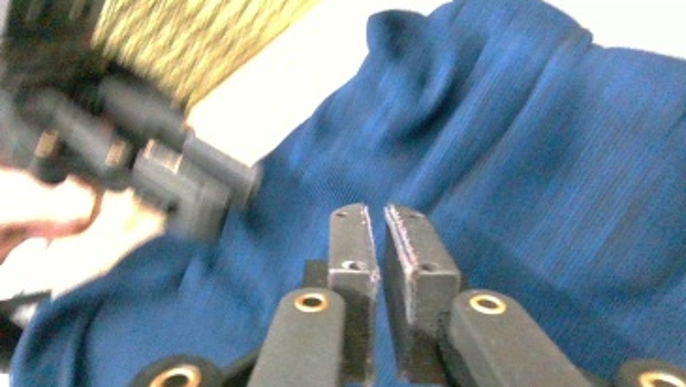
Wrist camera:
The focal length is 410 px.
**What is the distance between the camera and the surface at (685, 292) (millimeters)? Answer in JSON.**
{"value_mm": 132}

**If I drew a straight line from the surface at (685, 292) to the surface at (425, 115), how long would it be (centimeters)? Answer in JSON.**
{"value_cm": 12.3}

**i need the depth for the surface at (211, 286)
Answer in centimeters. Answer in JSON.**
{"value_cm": 21.3}

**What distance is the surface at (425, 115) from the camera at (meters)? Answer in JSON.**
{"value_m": 0.206}

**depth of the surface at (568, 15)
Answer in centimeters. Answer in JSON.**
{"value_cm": 20.7}

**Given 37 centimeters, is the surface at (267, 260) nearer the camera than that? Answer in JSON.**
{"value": true}

